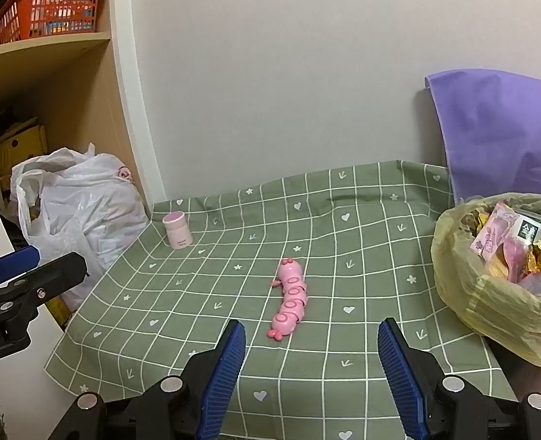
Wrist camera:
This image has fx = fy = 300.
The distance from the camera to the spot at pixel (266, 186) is 597 mm.
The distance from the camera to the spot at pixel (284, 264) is 439 mm.
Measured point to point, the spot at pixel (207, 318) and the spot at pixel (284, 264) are 138 mm apart.
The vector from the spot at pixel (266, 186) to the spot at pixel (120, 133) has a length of 343 mm.
